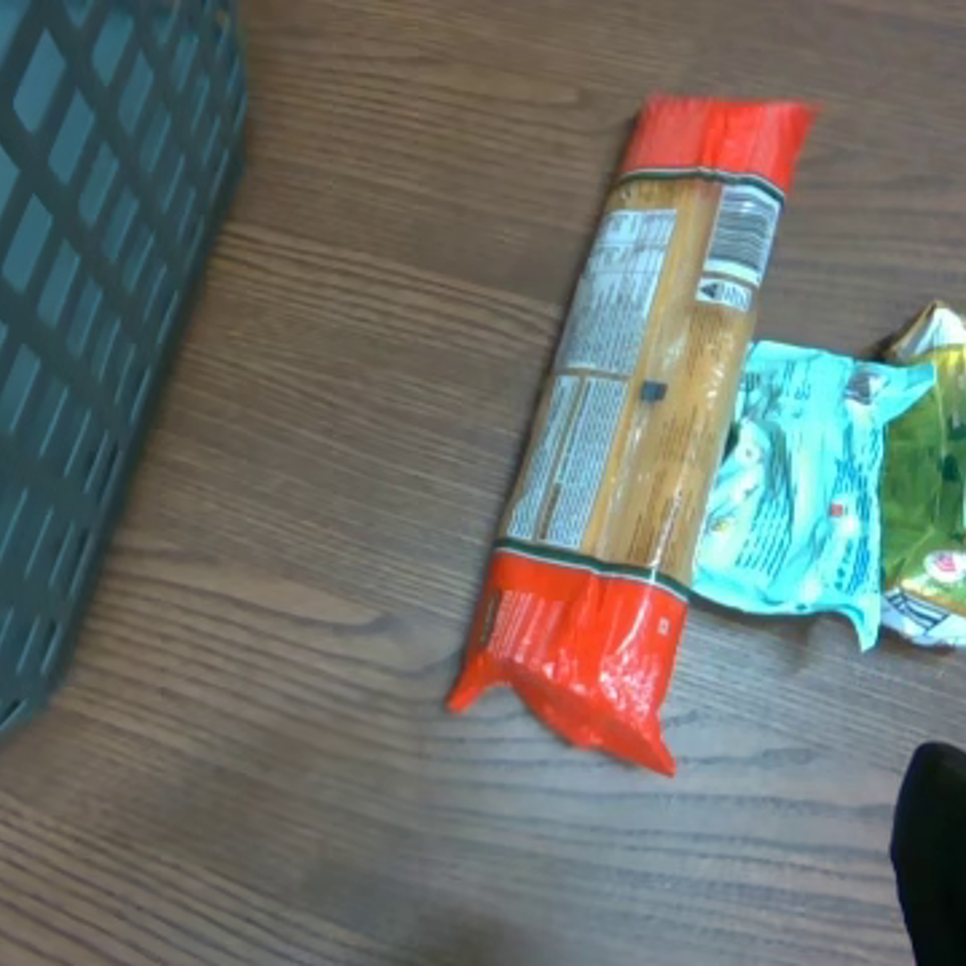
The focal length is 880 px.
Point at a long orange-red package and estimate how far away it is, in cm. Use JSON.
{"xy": [583, 607], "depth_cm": 32.5}
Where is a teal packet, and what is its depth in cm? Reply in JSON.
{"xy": [784, 559], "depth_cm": 33.6}
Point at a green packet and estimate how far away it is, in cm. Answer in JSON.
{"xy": [959, 594], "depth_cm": 31.3}
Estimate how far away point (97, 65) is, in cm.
25.5
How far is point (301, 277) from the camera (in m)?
0.421
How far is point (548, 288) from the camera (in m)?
0.412
